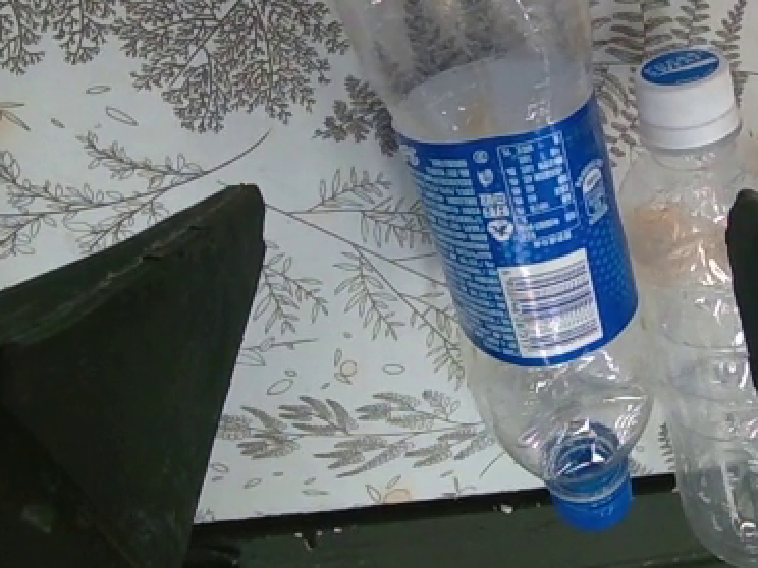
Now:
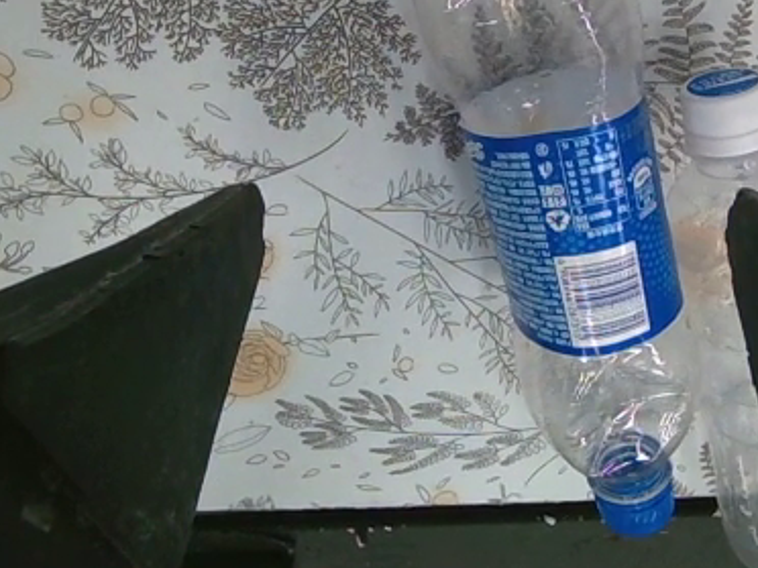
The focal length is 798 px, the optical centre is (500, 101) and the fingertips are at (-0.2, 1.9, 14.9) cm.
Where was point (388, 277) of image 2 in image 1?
[324, 281]
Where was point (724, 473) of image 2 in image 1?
[683, 458]
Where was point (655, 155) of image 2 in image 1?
[606, 149]
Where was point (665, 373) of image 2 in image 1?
[620, 378]
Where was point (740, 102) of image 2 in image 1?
[699, 90]
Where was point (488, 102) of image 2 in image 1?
[421, 102]
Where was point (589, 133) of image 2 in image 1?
[533, 138]
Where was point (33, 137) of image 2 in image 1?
out of view
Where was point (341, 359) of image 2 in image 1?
[278, 367]
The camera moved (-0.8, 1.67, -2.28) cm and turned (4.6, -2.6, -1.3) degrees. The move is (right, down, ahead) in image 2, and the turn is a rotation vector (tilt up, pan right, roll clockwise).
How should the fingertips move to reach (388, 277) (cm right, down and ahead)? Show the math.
Same point in image 1: (324, 281)
Lens distortion: small
With the camera's turn undone = (324, 281) rotated by (-4.6, 2.6, 1.3) degrees = (353, 344)
Disparity in y = 344 - 277 = 67 px
Pixels from centre = 344 - 101 = 243 px
Depth = (focal length * move down - pixels from centre * move ahead) / disparity = (798 * 1.67 - 243 * (-2.28)) / 67 = (1332.66 - (-554.04)) / 67 = 1886.7 / 67 = 28.2 cm
Right of the camera = (x - centre x) * depth / focal length = (388 - 500) * 28.2 / 798 = -4.0 cm
Down from the camera = (y - centre y) * depth / focal length = (277 - 101) * 28.2 / 798 = 6.2 cm
Offset = (right, down, depth) - fingertips = (-4.0, 6.2, 28.2) - (-0.2, 1.9, 14.9) = (-3.8, 4.3, 13.3) cm
Between the fingers? no
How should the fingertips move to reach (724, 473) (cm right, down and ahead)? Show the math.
Same point in image 1: (683, 458)
Lens distortion: small
With the camera's turn undone = (683, 458) rotated by (-4.6, 2.6, 1.3) degrees = (721, 547)
Disparity in y = 547 - 473 = 74 px
Pixels from centre = 547 - 101 = 446 px
Depth = (focal length * move down - pixels from centre * move ahead) / disparity = (798 * 1.67 - 446 * (-2.28)) / 74 = (1332.66 - (-1016.88)) / 74 = 2349.54 / 74 = 31.8 cm
Right of the camera ~ 9.0 cm
Down from the camera ~ 15.0 cm
Offset = (right, down, depth) - fingertips = (9.0, 15.0, 31.8) - (-0.2, 1.9, 14.9) = (9.2, 13.1, 16.9) cm
Between the fingers? no
